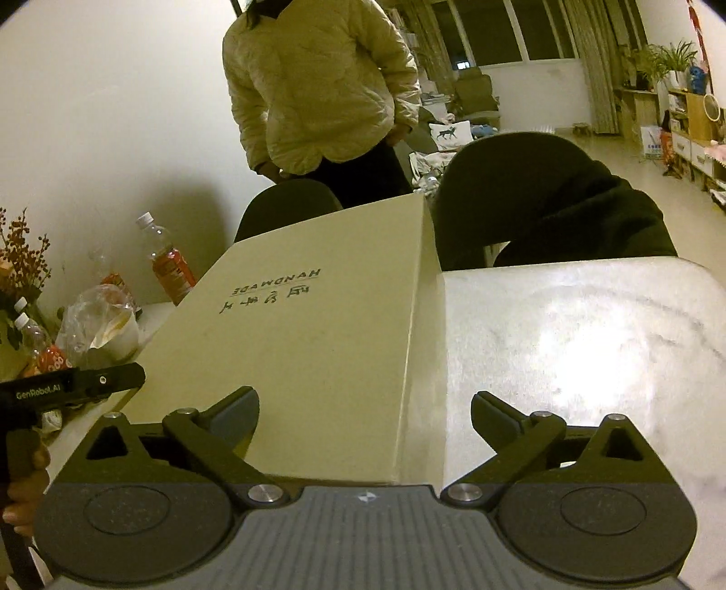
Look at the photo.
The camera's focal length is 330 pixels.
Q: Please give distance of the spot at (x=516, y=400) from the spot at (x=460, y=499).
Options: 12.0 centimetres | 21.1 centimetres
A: 21.1 centimetres
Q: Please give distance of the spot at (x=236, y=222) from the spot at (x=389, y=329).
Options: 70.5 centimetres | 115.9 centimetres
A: 115.9 centimetres
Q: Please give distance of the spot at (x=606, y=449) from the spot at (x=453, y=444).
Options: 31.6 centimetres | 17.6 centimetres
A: 17.6 centimetres
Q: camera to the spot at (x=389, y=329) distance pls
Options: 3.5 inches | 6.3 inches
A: 6.3 inches
